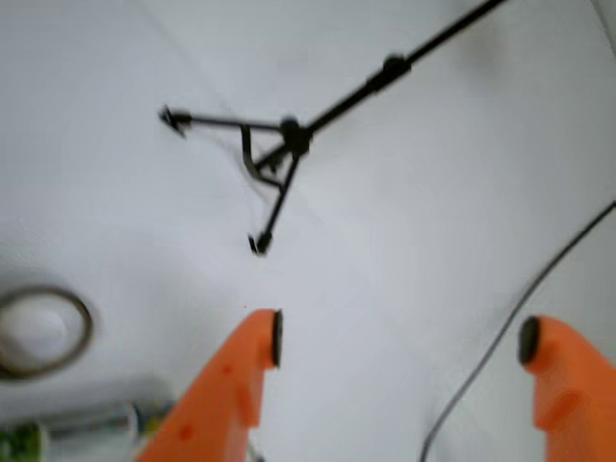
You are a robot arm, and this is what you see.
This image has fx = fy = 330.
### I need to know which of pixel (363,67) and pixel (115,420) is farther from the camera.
pixel (363,67)

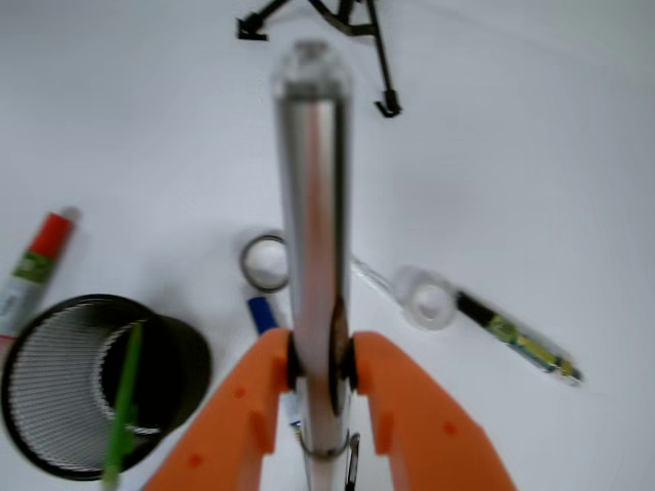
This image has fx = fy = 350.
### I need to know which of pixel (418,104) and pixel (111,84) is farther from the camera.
pixel (418,104)

